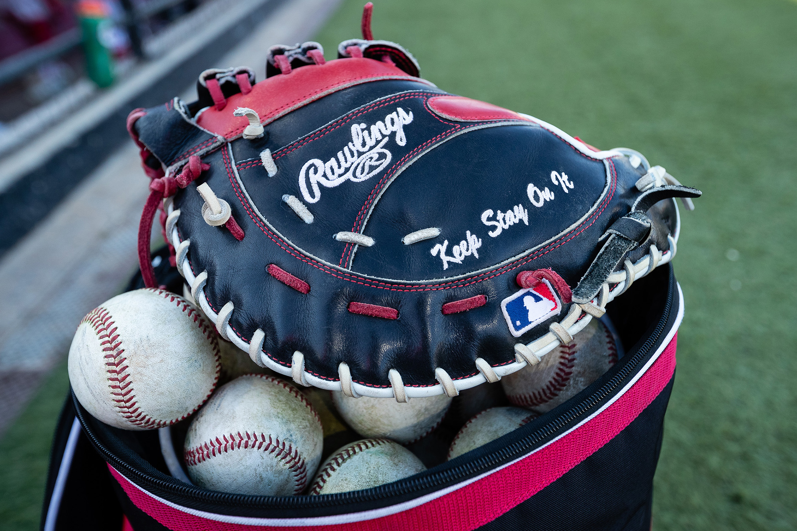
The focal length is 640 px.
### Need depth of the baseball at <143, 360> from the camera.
roughly 31.9 cm

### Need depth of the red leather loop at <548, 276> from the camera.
roughly 30.1 cm

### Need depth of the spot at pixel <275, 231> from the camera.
roughly 31.0 cm

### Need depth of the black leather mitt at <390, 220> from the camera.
roughly 31.1 cm

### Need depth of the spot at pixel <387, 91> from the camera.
roughly 34.5 cm

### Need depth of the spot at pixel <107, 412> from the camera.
roughly 31.4 cm

